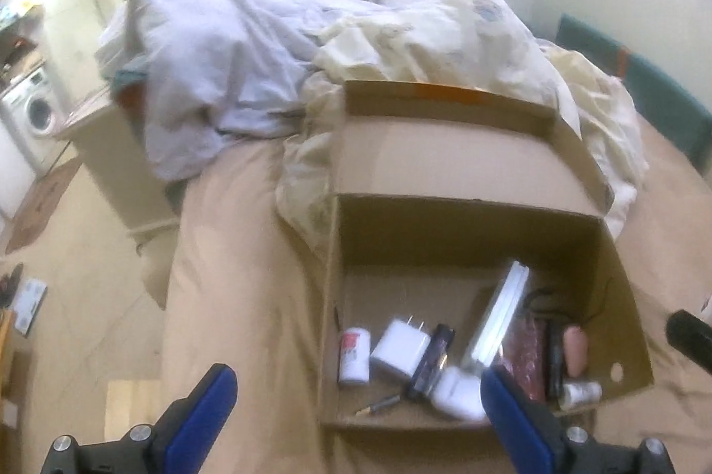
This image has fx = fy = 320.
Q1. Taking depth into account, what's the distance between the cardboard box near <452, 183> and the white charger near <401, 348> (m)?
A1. 0.154

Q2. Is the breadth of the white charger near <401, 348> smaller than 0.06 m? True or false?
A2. true

